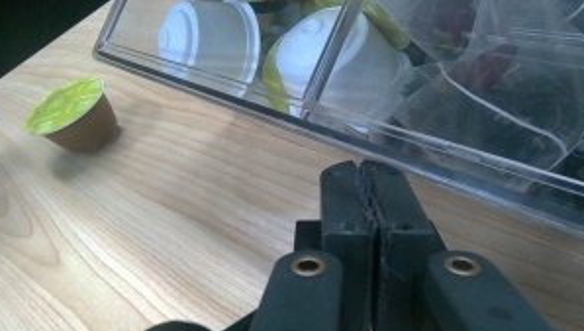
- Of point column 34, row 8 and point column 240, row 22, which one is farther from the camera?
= point column 34, row 8
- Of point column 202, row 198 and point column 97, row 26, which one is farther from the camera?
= point column 97, row 26
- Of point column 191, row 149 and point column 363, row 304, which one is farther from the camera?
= point column 191, row 149
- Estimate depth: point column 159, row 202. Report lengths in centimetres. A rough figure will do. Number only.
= 24
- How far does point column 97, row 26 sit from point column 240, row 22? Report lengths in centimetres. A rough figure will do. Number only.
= 34
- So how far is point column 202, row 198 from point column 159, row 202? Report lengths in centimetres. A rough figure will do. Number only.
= 3
